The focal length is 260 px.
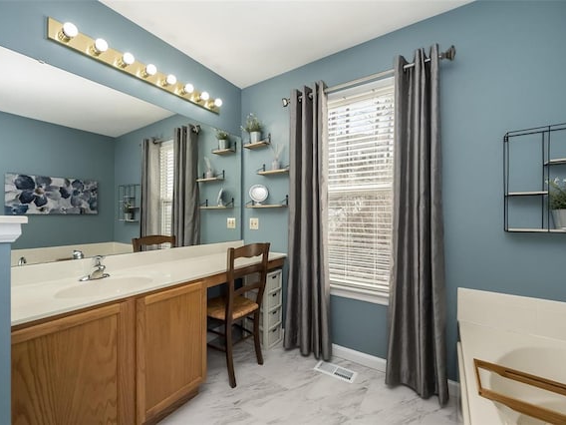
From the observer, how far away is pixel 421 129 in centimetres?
173

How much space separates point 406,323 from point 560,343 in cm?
72

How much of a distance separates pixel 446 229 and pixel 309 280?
1.06m

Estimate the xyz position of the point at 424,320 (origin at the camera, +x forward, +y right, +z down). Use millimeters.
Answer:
(1707, 908, 695)

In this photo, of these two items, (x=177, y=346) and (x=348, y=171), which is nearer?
(x=177, y=346)

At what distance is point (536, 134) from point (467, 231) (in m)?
0.64

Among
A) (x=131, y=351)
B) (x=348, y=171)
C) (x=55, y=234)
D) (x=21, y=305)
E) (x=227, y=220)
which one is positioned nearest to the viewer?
(x=21, y=305)

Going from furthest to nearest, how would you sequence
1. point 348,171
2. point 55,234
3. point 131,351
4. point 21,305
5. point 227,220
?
point 227,220 → point 348,171 → point 55,234 → point 131,351 → point 21,305

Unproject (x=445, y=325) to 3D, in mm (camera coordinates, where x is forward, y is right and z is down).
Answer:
(1692, 1031, 719)

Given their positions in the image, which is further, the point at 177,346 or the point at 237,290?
the point at 237,290

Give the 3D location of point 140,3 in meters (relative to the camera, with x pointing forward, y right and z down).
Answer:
(1.64, -0.92, -1.34)

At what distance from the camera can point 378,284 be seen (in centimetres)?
207

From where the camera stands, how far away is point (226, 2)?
5.43 ft

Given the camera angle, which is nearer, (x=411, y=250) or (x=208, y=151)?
(x=411, y=250)

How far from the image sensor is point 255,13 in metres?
1.75

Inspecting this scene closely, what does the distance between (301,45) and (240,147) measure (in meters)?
1.06

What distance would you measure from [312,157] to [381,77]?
0.77m

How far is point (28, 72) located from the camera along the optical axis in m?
1.36

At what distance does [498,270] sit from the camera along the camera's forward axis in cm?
162

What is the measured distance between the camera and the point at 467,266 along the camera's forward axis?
1.71 metres

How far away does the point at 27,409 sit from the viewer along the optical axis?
0.95 meters

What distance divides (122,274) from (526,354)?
2301 mm

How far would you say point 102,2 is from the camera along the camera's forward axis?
162 cm
